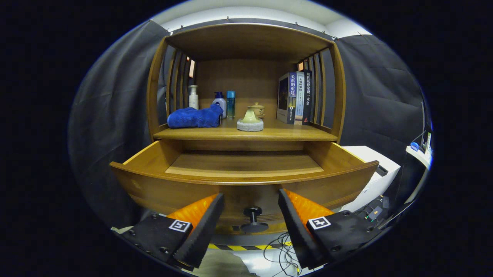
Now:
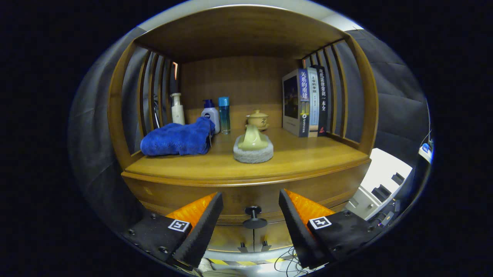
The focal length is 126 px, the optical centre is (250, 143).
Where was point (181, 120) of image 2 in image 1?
[196, 106]
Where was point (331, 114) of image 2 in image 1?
[314, 108]
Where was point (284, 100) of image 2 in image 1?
[279, 96]
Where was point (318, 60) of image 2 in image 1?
[308, 65]
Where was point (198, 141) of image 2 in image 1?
[213, 117]
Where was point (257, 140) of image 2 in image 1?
[253, 117]
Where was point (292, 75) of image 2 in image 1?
[285, 77]
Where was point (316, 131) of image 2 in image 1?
[300, 120]
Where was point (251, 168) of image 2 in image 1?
[247, 133]
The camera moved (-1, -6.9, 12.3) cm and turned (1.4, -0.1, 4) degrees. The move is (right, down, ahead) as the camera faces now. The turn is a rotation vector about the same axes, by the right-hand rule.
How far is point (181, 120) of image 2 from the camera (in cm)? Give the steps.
In image 1: (196, 106)
Lens distortion: too large to triangulate
Depth ≈ 40.3 cm
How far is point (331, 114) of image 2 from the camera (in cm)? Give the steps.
In image 1: (314, 108)
Lens distortion: too large to triangulate
Depth ≈ 32.8 cm
